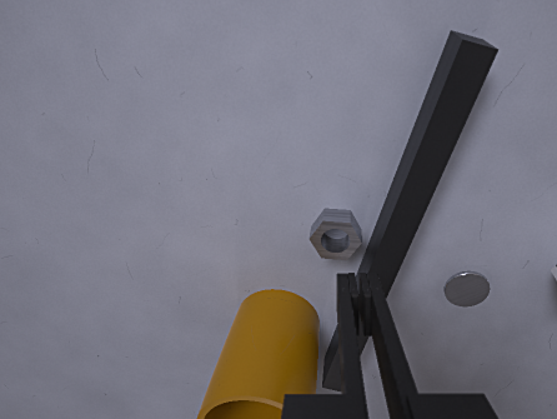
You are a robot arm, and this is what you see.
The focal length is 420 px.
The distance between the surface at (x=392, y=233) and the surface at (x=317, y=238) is 32 millimeters.
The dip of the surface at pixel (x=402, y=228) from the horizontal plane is 0°.
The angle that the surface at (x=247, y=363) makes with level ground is 89°.
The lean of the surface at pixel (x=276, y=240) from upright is 90°.
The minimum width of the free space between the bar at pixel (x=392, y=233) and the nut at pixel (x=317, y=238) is 5 millimeters.
